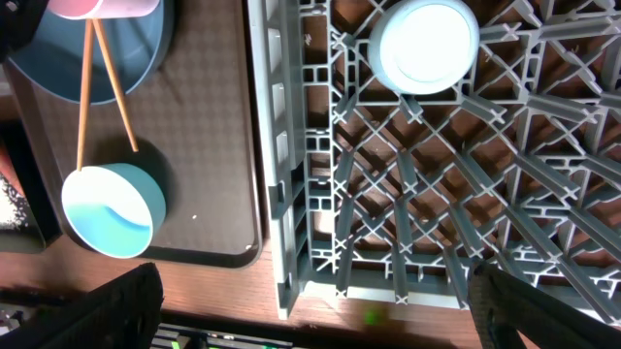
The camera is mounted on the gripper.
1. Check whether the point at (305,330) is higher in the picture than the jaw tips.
no
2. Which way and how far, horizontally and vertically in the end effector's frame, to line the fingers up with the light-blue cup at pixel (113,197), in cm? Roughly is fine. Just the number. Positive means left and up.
(26, -13)
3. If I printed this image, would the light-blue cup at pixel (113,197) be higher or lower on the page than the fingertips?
higher
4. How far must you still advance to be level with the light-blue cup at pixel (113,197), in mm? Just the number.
283
